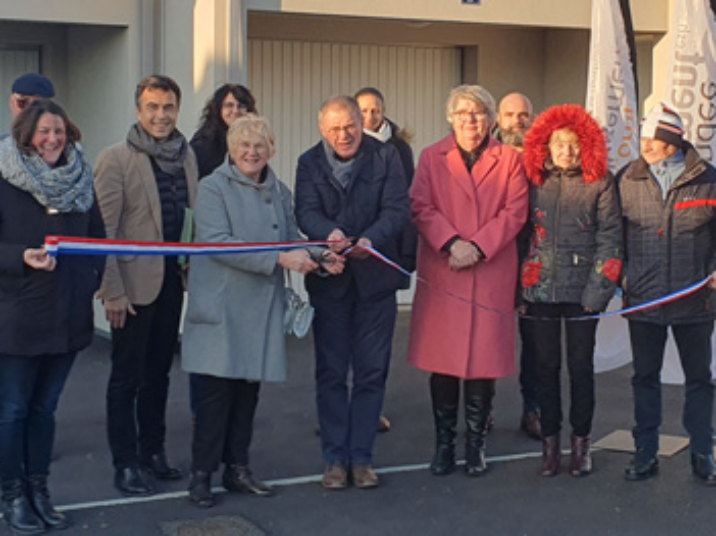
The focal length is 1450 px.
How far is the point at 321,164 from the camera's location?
7.02 meters

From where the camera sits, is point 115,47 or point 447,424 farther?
point 115,47

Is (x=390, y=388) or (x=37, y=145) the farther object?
(x=390, y=388)

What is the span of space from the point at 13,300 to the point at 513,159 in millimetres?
2534

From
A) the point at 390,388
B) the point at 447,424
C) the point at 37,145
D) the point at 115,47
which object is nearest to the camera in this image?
the point at 37,145

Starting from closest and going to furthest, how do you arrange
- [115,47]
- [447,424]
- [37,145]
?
[37,145], [447,424], [115,47]

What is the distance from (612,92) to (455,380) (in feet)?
9.44

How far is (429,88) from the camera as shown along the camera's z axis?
14.5m

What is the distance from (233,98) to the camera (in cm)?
771

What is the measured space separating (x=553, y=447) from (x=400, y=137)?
7.64ft

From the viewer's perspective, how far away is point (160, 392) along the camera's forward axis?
7213 millimetres

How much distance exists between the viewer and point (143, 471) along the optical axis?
7.09 meters

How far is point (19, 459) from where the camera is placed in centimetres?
627

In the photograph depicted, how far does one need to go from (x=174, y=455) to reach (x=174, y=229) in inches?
56.2

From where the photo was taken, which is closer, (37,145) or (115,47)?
(37,145)

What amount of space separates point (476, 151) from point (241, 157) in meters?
1.24

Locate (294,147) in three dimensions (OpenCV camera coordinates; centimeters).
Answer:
(-60, -115, 1392)

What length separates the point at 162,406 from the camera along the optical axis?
7222 millimetres

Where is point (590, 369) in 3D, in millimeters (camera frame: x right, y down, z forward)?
(1159, 509, 7196)

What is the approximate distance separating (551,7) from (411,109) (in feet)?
7.20

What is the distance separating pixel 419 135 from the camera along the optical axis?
14435 mm

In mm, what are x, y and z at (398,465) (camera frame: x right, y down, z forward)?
(215, 1037, 7626)

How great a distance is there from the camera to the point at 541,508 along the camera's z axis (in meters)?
6.68
